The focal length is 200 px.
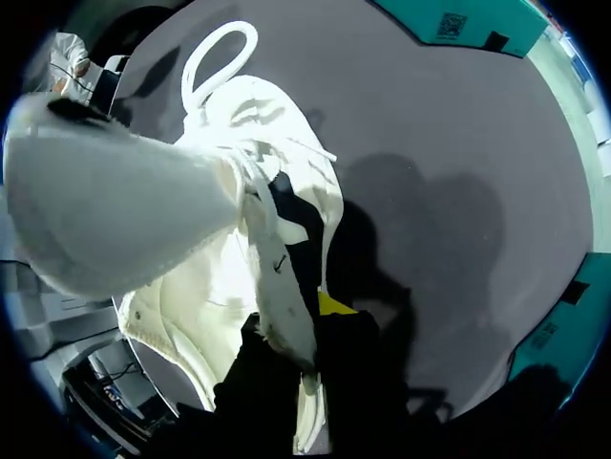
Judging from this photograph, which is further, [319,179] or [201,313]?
[201,313]

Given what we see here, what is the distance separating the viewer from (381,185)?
0.505 feet

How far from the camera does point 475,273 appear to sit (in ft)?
0.438

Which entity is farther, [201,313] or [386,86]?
[201,313]

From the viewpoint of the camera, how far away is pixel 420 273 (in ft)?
0.475

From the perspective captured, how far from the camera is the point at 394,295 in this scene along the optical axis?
0.486 ft

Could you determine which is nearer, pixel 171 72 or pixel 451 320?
pixel 451 320

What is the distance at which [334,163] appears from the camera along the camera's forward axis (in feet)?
0.529

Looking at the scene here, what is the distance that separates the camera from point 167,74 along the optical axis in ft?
0.723

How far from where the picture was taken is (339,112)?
0.162 metres

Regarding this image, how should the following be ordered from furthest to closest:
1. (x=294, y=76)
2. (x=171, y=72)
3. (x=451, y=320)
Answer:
(x=171, y=72)
(x=294, y=76)
(x=451, y=320)

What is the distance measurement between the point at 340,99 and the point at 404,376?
0.274 m

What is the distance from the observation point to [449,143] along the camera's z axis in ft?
0.470

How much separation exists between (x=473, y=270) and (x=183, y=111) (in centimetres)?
36.9

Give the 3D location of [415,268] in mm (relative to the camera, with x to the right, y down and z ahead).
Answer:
(86, 39, 146)

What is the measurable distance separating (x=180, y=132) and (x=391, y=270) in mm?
274

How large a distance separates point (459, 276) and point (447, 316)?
0.038m

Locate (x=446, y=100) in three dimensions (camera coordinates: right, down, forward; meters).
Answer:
(0.138, -0.120, 0.144)

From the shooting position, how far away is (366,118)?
0.518 ft

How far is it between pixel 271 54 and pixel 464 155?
0.780ft

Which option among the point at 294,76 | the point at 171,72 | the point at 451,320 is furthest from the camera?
the point at 171,72

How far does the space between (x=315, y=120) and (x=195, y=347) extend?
0.288 metres

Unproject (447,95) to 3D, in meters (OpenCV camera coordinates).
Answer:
(0.142, -0.129, 0.143)
